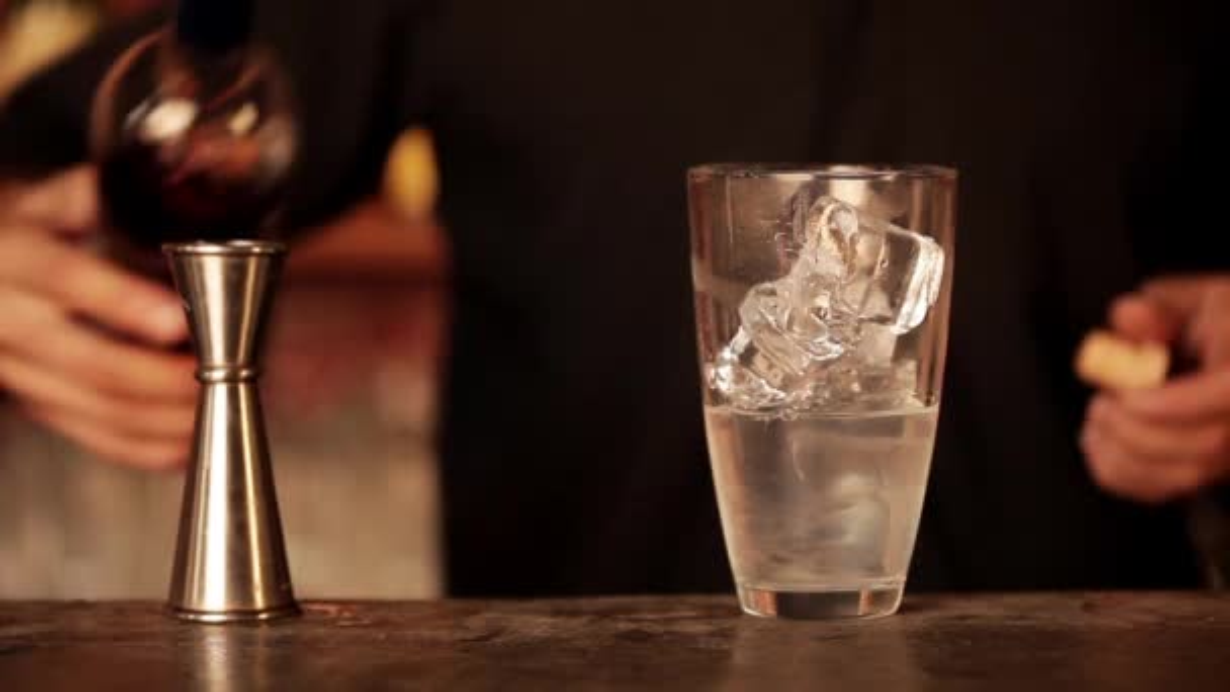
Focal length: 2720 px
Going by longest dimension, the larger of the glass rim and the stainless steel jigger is the stainless steel jigger.
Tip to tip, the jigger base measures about 4 centimetres.
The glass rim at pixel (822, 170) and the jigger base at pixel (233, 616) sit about 24 centimetres from each other.
